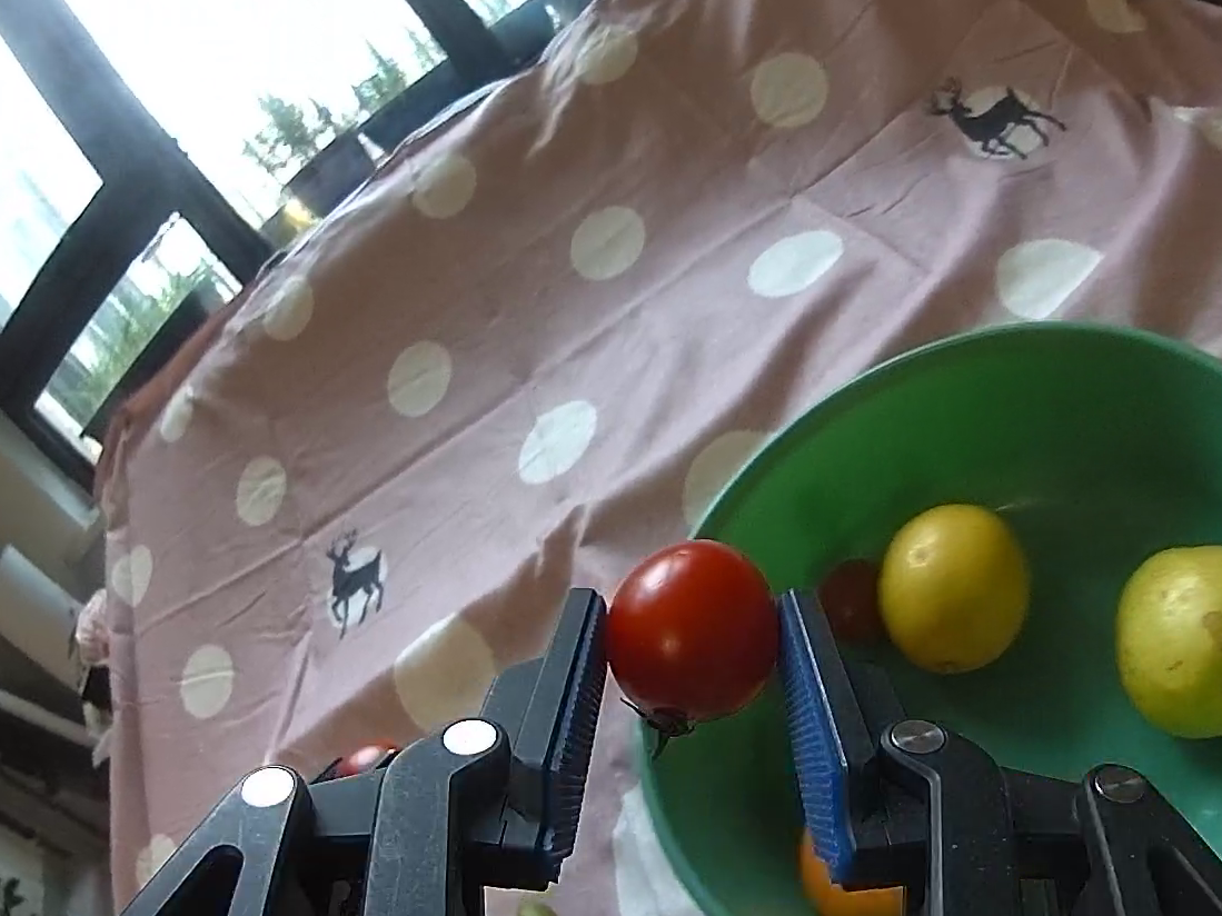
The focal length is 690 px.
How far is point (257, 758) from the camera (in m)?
0.404
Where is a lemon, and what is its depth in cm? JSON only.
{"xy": [953, 589], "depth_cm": 19.7}
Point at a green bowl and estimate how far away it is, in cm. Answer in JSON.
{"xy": [1086, 384], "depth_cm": 20.0}
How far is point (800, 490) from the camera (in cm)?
24.4
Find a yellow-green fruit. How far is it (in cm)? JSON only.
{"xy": [1206, 639], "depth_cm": 13.1}
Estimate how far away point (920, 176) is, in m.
0.450
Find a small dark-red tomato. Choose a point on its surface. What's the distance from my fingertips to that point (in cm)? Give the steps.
Where the fingertips would meet: at (696, 621), depth ≈ 12.9 cm
Small dark-red tomato: at (851, 600), depth ≈ 23.7 cm
Forward = object depth − fingertip depth = 23.7 − 12.9 = 10.8 cm
Right of the fingertips ≈ 5.6 cm
Down from the fingertips ≈ 2.4 cm
Straight-line distance = √(forward² + right² + down²) = √(10.8² + 5.6² + 2.4²) = 12.4 cm
